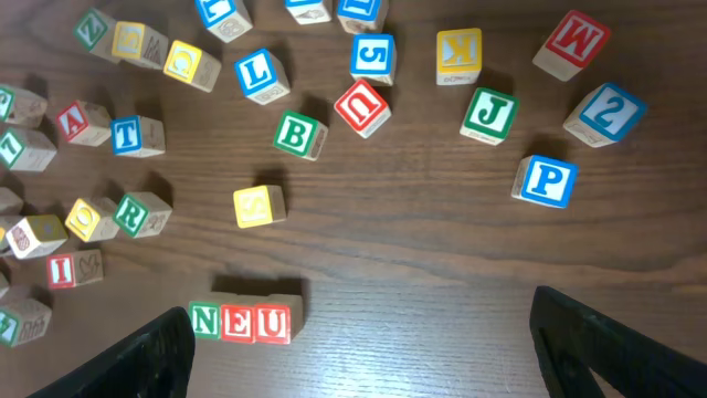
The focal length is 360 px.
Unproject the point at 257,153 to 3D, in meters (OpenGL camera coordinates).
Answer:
(-0.081, 0.039, -0.316)

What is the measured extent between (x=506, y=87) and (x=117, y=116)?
35.5 cm

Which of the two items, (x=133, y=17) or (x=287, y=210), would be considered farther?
(x=133, y=17)

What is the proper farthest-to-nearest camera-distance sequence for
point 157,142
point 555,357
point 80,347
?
point 80,347 → point 157,142 → point 555,357

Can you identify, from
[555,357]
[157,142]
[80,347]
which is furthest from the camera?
[80,347]

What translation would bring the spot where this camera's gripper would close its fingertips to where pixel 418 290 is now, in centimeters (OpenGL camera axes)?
(5.5, -4.0, -19.3)

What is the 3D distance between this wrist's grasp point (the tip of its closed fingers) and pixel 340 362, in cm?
23.2

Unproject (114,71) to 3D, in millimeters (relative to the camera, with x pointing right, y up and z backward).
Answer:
(-232, 124, -349)

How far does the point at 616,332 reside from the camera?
68 millimetres

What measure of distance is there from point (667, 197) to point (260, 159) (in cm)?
31.2

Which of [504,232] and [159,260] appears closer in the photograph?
[504,232]

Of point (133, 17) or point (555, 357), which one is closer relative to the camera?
point (555, 357)

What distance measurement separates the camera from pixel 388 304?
0.961ft

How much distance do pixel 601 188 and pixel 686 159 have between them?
2.21 inches

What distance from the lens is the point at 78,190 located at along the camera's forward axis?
35.9 centimetres

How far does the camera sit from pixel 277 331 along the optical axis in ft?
0.923

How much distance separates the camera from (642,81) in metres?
0.253

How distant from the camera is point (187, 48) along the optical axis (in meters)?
0.296

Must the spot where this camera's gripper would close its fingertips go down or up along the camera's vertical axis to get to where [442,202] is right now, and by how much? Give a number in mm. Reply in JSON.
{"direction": "up", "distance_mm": 30}

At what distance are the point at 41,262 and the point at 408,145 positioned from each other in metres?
0.393

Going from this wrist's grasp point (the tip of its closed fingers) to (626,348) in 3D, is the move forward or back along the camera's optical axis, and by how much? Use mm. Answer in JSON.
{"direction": "back", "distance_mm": 31}

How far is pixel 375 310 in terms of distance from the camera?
29.5cm

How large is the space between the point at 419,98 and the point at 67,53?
35.7 centimetres

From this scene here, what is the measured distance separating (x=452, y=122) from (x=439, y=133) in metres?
0.013

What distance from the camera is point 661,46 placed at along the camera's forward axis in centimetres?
25.0

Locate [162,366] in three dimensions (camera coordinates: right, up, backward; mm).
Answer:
(-43, -39, -82)

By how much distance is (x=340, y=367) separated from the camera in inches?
11.89
